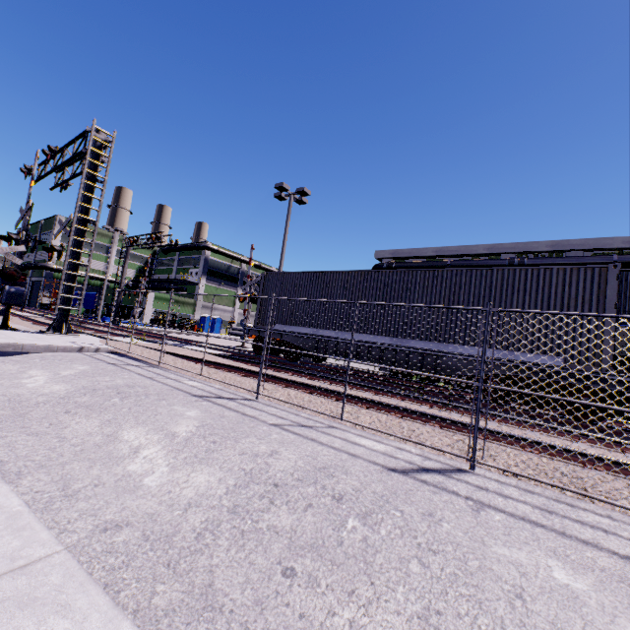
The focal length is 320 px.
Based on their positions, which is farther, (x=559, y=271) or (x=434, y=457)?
(x=559, y=271)

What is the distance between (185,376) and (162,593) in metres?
6.70

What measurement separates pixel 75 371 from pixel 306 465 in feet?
21.6

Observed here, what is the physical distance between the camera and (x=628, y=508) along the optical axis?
3.31 meters

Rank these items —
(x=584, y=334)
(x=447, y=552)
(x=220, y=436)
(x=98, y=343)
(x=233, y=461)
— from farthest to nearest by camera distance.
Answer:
(x=98, y=343) > (x=584, y=334) > (x=220, y=436) > (x=233, y=461) > (x=447, y=552)

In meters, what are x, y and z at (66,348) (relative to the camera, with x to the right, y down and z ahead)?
(-7.88, 1.08, 9.99)

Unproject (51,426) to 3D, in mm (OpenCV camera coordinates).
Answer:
(-3775, 1602, 4516)

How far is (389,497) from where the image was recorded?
311cm

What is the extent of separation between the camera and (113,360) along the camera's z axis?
9.28 m

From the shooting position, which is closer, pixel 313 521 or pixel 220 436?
pixel 313 521

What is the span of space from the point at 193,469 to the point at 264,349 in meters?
3.33

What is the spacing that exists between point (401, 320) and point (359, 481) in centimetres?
791

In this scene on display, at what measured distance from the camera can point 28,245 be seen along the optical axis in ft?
42.4

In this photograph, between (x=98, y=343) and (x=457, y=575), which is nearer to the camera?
(x=457, y=575)

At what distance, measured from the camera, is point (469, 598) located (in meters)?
2.07

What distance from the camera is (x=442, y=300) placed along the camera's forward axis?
9.98m

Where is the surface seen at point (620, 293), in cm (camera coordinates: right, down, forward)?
(1427, -99, 1470)

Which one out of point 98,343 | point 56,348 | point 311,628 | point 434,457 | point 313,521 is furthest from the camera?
point 98,343

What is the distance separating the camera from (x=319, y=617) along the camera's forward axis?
200 cm

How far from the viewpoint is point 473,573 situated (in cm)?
224

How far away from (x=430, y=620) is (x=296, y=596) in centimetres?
86

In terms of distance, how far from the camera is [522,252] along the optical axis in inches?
935

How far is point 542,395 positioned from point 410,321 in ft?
22.0
